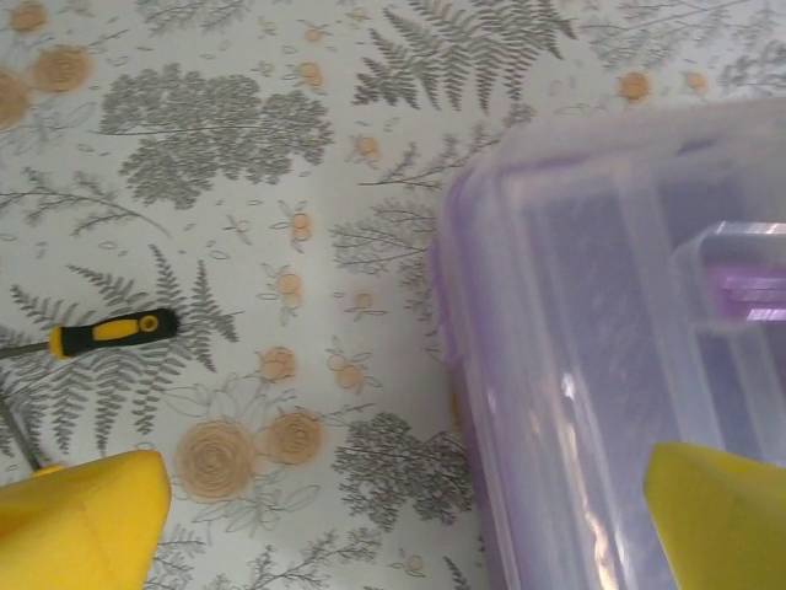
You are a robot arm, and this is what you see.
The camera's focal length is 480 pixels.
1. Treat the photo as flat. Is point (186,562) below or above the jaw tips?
Point (186,562) appears below the jaw tips in the photo.
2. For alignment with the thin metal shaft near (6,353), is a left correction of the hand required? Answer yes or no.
Yes
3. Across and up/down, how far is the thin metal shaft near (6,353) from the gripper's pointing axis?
In the gripper's own frame, pointing the fingers straight at the thin metal shaft near (6,353) calls for a shift of 8.0 inches left and 2.4 inches down.
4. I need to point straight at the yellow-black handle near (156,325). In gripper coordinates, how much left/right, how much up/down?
Move the gripper 4.9 inches left and 1.8 inches down.
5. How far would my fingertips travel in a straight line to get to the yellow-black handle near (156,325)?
It measures 7.6 inches.
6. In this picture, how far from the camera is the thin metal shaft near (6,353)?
It's about 9.6 inches away.
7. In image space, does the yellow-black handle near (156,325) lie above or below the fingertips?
The yellow-black handle near (156,325) appears above the fingertips in the image.
